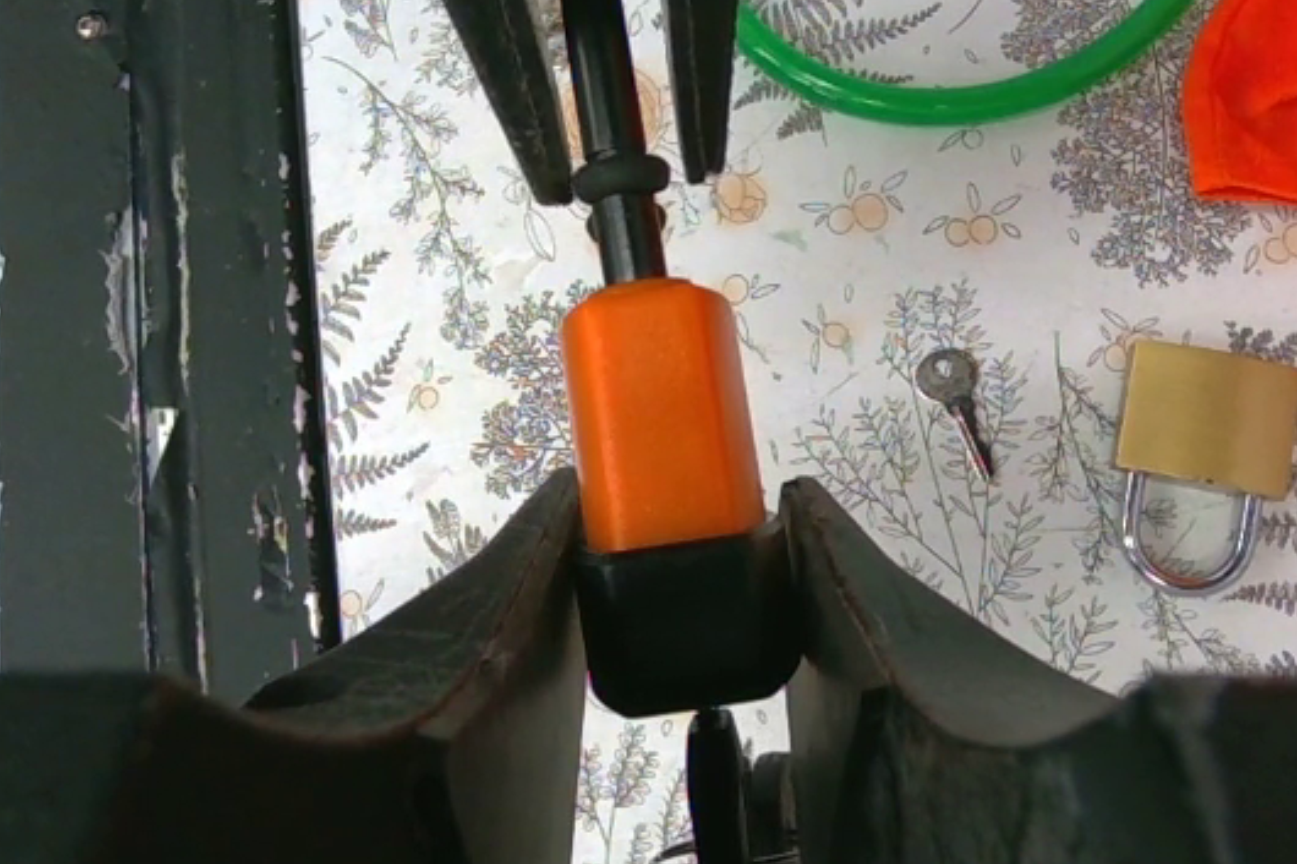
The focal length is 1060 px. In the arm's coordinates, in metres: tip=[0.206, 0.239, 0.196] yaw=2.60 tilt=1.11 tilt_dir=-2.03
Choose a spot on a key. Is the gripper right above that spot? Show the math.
Key: at (948, 370)
Where the gripper would land: (689, 499)
Gap right in the picture: about 0.051 m
Gap up in the picture: about 0.060 m
Picture right, in the arm's axes = (cos(yaw), sin(yaw)) = (cos(2.60), sin(2.60)) = (-0.857, 0.516)
Picture up, in the arm's axes = (-sin(yaw), cos(yaw)) = (-0.516, -0.857)
Move = gap right * picture right + gap up * picture up = 0.051 * (-0.857, 0.516) + 0.060 * (-0.516, -0.857) = (-0.075, -0.025) m
New position = tip + move = (0.206, 0.239) + (-0.075, -0.025) = (0.131, 0.214) m
Distance to move = sqrt((-0.075)^2 + (-0.025)^2) = 0.079 m
Lined up (within 0.02 m)? 0.079 >= 0.02, so no
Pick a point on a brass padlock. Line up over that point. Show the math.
Brass padlock: at (1207, 424)
Where the gripper would land: (689, 499)
Gap right in the picture: about 0.121 m
Gap up in the picture: about 0.037 m
Picture right, in the arm's axes = (cos(yaw), sin(yaw)) = (cos(2.60), sin(2.60)) = (-0.857, 0.516)
Picture up, in the arm's axes = (-sin(yaw), cos(yaw)) = (-0.516, -0.857)
Move = gap right * picture right + gap up * picture up = 0.121 * (-0.857, 0.516) + 0.037 * (-0.516, -0.857) = (-0.123, 0.031) m
New position = tip + move = (0.206, 0.239) + (-0.123, 0.031) = (0.083, 0.270) m
Distance to move = sqrt((-0.123)^2 + 0.031^2) = 0.127 m
Lined up to begin with (within 0.02 m)? 0.127 >= 0.02, so no
